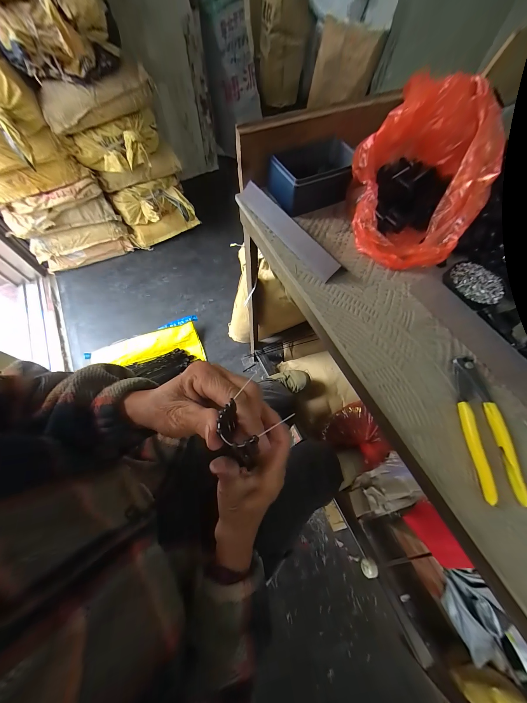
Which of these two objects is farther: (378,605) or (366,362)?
(378,605)

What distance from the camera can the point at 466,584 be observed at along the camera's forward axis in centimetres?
64.2

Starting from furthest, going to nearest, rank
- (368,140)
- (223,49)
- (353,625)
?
(223,49) → (353,625) → (368,140)

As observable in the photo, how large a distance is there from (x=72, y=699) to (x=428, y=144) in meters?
0.714

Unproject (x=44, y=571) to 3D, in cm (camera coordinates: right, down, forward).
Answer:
(-13.0, 13.1, 14.3)

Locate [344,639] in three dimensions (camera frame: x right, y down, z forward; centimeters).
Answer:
(26.6, 93.8, 78.5)

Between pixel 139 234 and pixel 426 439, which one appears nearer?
pixel 426 439

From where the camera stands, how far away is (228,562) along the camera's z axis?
0.748 ft

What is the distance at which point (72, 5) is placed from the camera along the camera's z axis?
0.848m

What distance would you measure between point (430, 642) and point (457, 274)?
117.6cm

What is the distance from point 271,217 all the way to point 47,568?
0.482 metres

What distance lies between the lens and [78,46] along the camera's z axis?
0.857m

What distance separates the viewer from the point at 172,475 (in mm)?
373

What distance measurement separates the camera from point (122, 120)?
111.6cm

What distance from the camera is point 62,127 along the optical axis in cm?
100.8

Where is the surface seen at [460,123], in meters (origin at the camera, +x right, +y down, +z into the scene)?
(0.275, -0.319, 0.336)

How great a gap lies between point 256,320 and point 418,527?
31.50 inches

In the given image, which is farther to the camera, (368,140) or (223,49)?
(223,49)

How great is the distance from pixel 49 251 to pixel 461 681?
2.305 m

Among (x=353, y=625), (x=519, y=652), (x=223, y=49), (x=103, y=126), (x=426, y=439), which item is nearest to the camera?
(x=426, y=439)

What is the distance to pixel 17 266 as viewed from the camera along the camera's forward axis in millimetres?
1327

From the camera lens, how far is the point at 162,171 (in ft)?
4.367

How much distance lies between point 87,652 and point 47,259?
1.761 meters
